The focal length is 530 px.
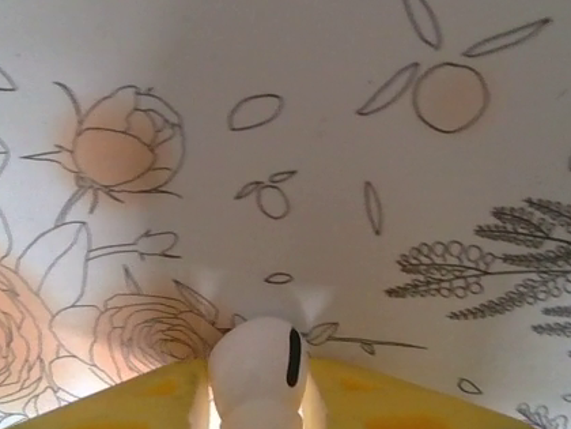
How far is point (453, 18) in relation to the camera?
0.211 ft

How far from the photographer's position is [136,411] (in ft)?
0.24

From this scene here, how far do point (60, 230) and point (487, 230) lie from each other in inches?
2.64

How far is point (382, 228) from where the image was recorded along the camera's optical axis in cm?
7.9

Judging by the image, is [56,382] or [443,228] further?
[56,382]

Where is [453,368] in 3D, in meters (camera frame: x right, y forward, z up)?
(0.027, 0.089, -0.025)

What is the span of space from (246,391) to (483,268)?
4.2cm

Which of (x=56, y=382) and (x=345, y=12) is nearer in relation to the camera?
(x=345, y=12)

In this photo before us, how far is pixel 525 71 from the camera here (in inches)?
2.60

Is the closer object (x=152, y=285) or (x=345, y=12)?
(x=345, y=12)

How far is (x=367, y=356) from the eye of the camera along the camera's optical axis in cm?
9.0

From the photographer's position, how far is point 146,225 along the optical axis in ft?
0.28

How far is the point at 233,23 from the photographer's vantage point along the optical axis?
6.8cm

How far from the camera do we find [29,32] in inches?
2.83

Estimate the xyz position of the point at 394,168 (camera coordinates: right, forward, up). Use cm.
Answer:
(1.5, 7.4, 0.6)

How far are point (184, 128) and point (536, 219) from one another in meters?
0.05

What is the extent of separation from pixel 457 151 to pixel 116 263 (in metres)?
0.06

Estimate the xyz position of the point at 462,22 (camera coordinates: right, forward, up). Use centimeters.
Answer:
(2.2, 6.4, 2.3)

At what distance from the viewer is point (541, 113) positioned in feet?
0.22
